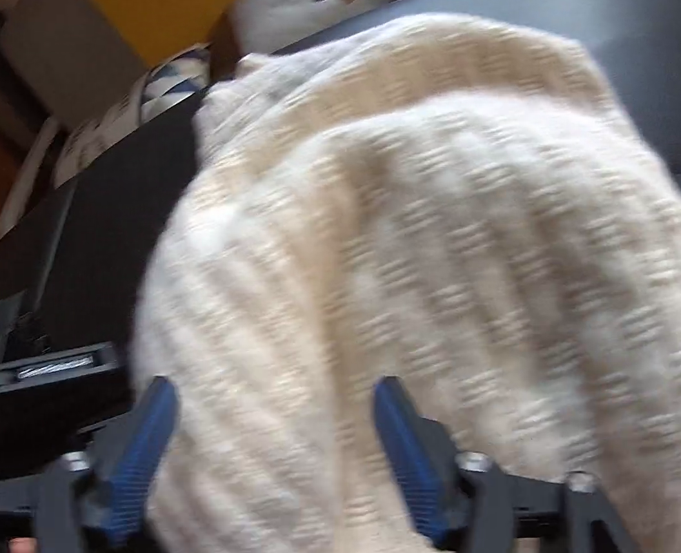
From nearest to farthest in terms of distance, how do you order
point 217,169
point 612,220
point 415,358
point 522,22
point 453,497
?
point 453,497 → point 612,220 → point 415,358 → point 217,169 → point 522,22

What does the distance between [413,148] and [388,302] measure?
69 mm

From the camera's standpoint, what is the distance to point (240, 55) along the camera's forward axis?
0.691m

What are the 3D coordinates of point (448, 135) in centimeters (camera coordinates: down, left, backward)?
(-6.2, -5.0, -16.4)

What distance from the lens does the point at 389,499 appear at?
0.504ft

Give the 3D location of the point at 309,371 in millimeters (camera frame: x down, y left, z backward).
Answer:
(36, 11, -147)

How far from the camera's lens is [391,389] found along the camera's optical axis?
114 millimetres

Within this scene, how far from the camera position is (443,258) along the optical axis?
0.158 meters

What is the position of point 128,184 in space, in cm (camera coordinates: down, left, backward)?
(-11.0, 24.7, -41.0)

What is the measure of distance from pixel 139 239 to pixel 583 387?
0.371m

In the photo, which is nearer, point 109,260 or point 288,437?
point 288,437

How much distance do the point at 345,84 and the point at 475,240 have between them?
0.129 m

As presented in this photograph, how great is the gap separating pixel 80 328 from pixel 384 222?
0.328 meters

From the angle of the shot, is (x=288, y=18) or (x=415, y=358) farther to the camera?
(x=288, y=18)

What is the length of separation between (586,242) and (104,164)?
1.878 feet

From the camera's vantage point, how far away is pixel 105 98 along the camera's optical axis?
892mm

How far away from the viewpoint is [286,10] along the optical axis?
607 mm

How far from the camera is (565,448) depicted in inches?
4.82

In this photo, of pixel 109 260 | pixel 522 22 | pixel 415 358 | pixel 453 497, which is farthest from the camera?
pixel 109 260

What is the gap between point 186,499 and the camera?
132mm

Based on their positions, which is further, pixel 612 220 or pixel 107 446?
pixel 612 220

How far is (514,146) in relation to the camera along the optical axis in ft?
0.494

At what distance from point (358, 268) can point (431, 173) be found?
0.176ft
